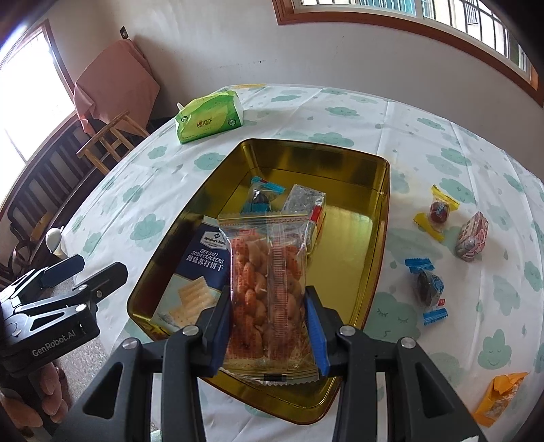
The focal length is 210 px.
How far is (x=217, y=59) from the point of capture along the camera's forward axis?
3.595ft

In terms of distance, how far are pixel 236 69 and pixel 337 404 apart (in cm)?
166.0

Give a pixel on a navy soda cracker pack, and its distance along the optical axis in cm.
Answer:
(204,265), 17.4 cm

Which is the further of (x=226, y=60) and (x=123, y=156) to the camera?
(x=226, y=60)

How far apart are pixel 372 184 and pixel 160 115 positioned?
8.670 ft

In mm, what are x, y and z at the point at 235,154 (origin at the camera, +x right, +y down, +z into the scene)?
(-39, -96, 233)

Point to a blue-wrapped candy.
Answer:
[260, 194]

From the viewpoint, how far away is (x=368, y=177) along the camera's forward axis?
20.7 centimetres

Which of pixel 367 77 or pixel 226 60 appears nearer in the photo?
pixel 367 77

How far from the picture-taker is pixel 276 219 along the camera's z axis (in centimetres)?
12.9

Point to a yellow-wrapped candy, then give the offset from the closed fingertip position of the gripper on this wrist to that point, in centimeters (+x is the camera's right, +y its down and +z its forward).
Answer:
(437, 211), offset (17.9, -6.2, 3.8)

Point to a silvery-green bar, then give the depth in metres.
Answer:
(303, 201), 0.195 metres

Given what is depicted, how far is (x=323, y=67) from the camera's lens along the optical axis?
847 millimetres

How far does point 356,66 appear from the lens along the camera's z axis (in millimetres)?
744

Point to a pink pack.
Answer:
[473,236]

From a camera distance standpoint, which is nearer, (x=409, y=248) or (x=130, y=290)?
(x=409, y=248)

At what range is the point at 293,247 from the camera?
119 mm

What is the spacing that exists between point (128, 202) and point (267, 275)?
1.093 ft

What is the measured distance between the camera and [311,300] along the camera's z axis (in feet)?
0.325

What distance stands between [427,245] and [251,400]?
0.211 m

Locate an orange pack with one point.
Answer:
[500, 398]

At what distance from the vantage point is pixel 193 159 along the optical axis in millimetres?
334

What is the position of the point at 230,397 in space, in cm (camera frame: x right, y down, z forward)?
(-3.2, 13.6, 13.5)
